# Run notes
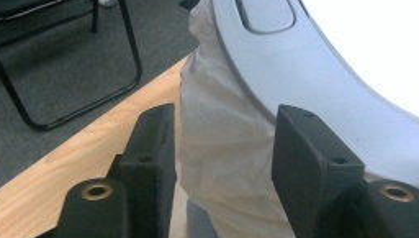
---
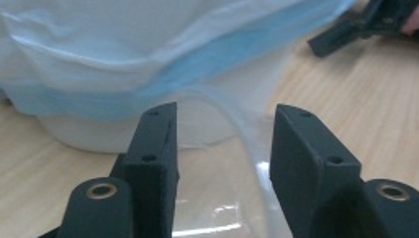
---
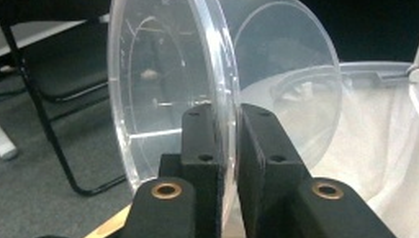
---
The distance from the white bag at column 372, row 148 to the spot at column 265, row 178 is 31 cm.
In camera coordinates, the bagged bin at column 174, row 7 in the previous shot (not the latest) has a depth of 13 cm.
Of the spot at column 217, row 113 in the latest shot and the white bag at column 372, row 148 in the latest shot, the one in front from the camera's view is the spot at column 217, row 113 in the latest shot.
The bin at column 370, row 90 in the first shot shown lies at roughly 12 cm from the camera.
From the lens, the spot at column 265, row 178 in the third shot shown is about 8 cm away.
